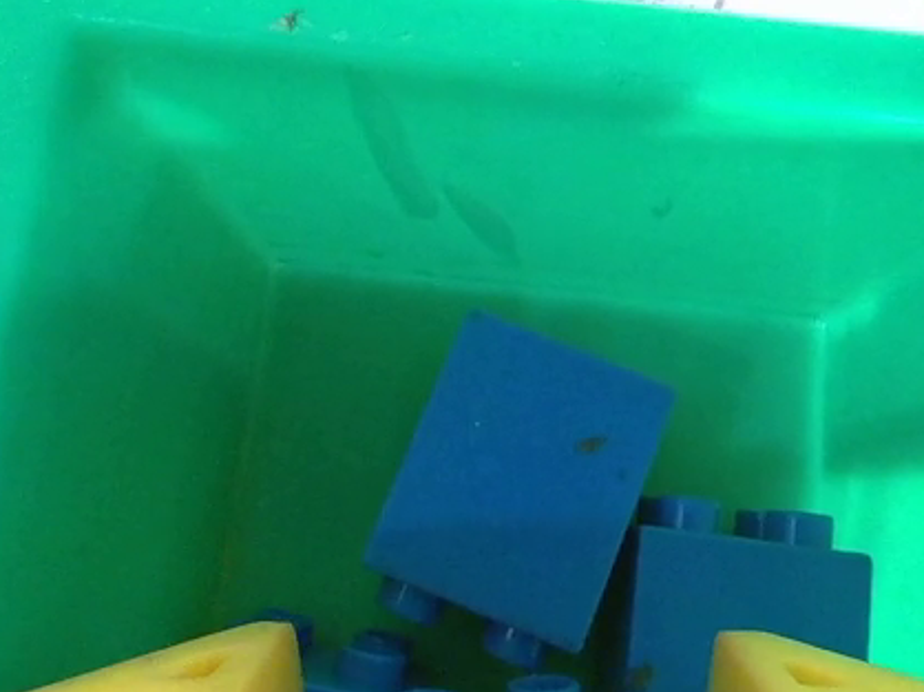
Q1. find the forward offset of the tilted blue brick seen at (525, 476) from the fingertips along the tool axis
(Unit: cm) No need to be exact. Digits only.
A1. 3

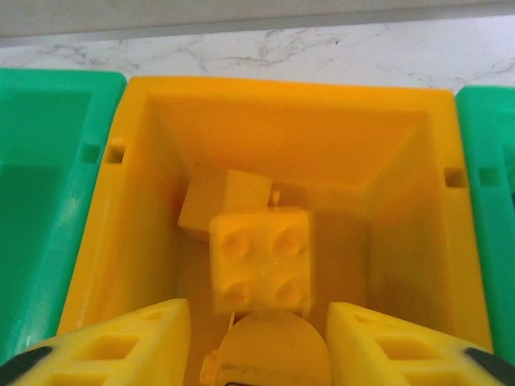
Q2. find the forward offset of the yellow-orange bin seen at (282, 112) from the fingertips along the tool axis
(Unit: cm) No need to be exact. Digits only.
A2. 5

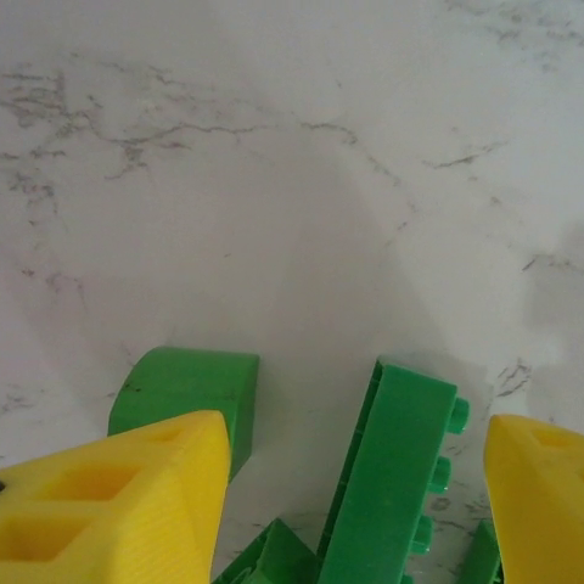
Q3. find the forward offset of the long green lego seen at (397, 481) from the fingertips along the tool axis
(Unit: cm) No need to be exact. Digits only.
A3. 1

